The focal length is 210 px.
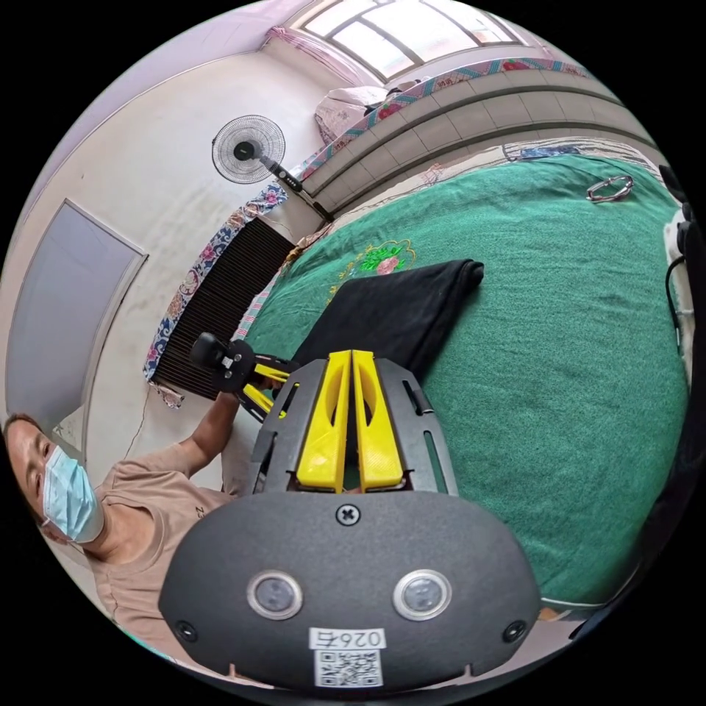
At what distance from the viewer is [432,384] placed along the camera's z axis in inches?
11.16

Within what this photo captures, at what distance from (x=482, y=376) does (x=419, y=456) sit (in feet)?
0.735

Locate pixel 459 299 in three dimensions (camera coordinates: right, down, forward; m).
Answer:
(0.157, -0.089, 0.287)

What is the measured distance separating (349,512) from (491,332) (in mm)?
289

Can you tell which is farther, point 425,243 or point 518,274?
point 425,243

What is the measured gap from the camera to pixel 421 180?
0.624 meters

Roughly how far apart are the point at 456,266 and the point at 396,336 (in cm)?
15.4

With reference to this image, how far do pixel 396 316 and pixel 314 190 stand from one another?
6.360 ft

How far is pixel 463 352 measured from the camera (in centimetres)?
26.9

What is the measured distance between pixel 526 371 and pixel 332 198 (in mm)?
2084

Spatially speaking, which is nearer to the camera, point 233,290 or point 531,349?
point 531,349

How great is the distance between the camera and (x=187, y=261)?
116.5 cm

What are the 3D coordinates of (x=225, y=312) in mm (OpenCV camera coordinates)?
(-957, -329, 1323)

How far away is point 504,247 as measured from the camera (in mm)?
280

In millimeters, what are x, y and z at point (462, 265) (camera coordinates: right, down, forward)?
(170, -148, 287)

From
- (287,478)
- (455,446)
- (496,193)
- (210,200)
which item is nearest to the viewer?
(287,478)

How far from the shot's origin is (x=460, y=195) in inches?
15.78

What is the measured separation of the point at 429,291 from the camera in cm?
32.3

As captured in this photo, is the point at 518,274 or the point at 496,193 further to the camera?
the point at 496,193

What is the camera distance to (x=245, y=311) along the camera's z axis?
141.3 centimetres

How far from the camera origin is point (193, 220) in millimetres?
1128

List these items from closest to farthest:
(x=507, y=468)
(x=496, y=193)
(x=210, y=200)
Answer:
(x=507, y=468) → (x=496, y=193) → (x=210, y=200)

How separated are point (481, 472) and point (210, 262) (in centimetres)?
175.2
